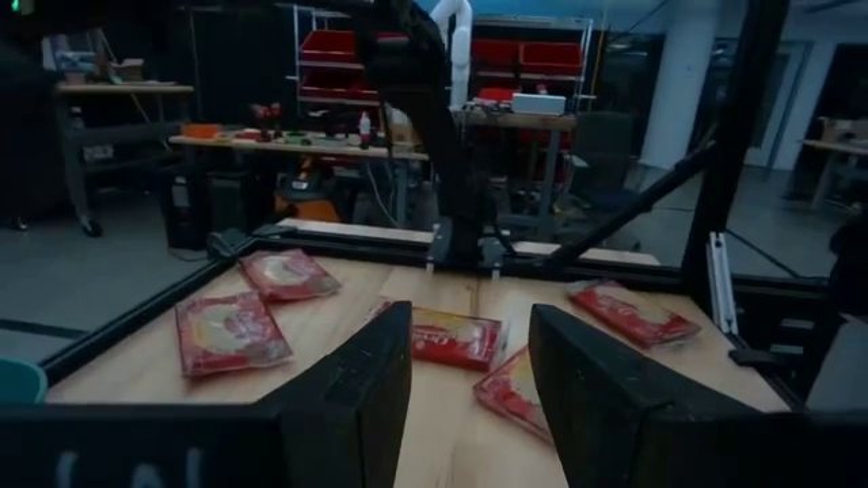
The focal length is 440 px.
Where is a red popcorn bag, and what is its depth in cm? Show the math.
Position in the image: (288, 277)
Opposite edges: (246, 277), (328, 273)
Size in the image = sqrt((328 - 246)^2 + (277 - 273)^2) = 82 px
Physical size ≈ 11.9 cm
Distance from the camera = focal length * physical size / size in the image = 440 * 11.9 / 82 = 63.9 cm
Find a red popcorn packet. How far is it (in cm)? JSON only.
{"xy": [231, 338], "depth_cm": 48.8}
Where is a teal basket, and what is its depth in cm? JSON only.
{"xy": [22, 374], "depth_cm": 26.4}
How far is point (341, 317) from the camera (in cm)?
58.8
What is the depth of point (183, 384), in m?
0.440
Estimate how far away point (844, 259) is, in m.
0.683
